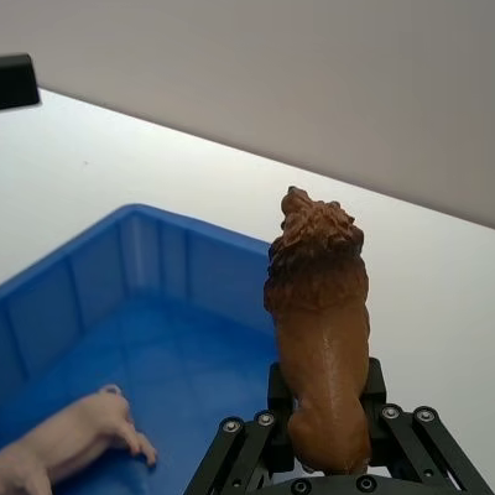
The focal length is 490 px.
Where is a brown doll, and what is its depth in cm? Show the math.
Location: (321, 312)
Edges: (276, 332), (369, 329)
Span in pixels = √((369 - 276)² + (332 - 329)²) = 93 px
Actual span ≈ 3.0 cm
Depth = focal length × actual span / span in pixels = 490 × 3.0 / 93 = 15.8 cm
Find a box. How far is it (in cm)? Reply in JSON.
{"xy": [159, 219], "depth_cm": 33.8}
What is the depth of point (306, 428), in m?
0.14
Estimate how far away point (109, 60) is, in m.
0.62
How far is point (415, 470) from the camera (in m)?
0.12
